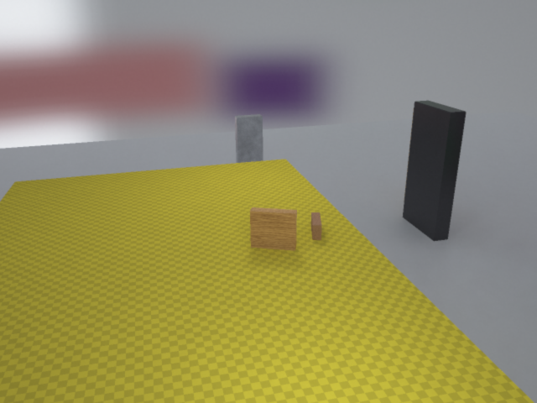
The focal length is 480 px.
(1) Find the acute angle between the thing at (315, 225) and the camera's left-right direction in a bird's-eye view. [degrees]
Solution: 88°
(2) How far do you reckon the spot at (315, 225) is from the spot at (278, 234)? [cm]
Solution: 11 centimetres
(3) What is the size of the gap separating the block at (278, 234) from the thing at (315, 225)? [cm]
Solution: 5 centimetres
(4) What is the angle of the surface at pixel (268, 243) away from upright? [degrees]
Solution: 0°
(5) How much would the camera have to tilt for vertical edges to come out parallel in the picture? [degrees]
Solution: 22°
